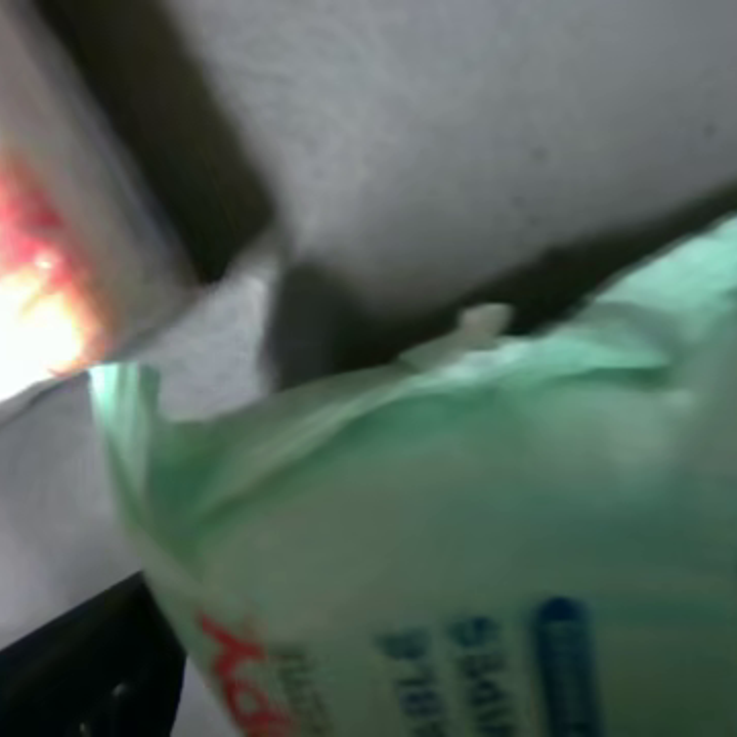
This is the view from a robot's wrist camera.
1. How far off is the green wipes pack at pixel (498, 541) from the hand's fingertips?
4.4 cm
